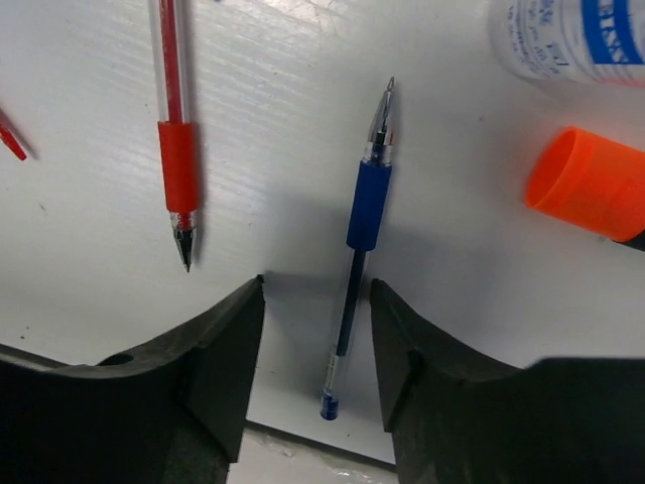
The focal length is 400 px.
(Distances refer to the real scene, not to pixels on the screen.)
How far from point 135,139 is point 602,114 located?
147 mm

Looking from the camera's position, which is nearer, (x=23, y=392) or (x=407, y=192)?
(x=23, y=392)

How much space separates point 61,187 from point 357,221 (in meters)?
0.107

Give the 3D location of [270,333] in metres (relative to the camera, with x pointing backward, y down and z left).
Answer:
(-0.160, 0.038, 0.025)

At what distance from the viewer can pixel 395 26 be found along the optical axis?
11.2cm

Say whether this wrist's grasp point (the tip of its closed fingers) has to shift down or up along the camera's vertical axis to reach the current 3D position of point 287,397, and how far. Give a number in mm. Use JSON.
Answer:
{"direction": "down", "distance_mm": 51}

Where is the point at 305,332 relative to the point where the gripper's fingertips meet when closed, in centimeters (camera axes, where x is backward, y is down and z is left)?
(-0.9, 1.8, 0.4)

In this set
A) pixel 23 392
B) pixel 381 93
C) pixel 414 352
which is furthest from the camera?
pixel 381 93

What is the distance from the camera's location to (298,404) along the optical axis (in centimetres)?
17.5

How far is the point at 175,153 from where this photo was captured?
0.413 ft

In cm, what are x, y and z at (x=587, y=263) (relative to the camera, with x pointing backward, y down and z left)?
(-13.6, 0.9, -8.9)

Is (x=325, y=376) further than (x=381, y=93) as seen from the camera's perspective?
Yes

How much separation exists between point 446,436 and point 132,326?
147mm

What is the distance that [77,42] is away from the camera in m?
0.120

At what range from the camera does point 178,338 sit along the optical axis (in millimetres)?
89

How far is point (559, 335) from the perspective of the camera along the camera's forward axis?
149 millimetres

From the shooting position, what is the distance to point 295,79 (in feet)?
0.392

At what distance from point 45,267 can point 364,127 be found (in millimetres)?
137

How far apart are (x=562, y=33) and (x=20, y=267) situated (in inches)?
7.72

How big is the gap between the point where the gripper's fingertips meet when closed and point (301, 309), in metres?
0.011

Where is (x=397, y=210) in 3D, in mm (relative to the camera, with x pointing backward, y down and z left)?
(-134, -10, -22)

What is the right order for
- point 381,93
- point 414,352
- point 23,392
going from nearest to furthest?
point 23,392, point 414,352, point 381,93

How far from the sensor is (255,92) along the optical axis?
0.401 feet

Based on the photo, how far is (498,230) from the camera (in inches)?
5.27

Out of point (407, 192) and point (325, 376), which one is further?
point (325, 376)

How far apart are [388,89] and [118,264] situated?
4.70 inches

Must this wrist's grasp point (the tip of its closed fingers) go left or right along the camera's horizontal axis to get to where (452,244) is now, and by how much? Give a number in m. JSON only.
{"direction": "right", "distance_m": 0.048}
